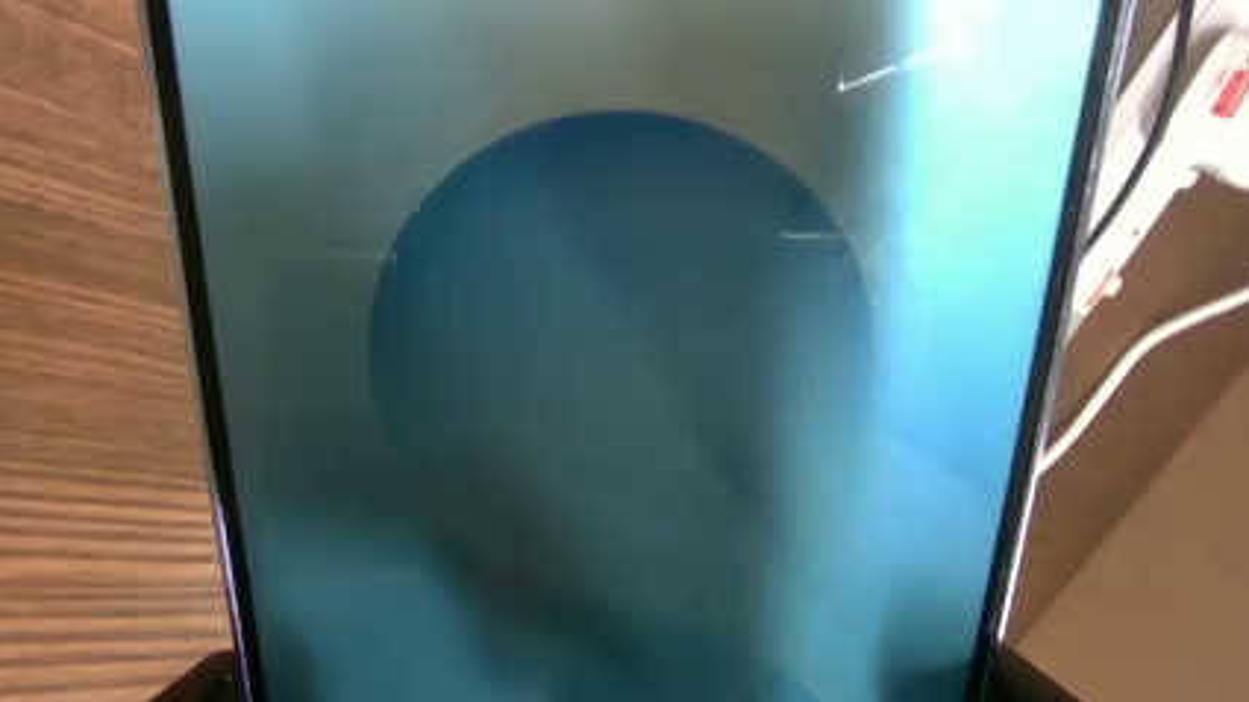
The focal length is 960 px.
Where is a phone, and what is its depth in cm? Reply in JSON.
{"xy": [630, 101], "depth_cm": 7.1}
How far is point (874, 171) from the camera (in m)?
0.074
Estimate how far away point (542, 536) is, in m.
0.085
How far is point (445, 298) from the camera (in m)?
0.077
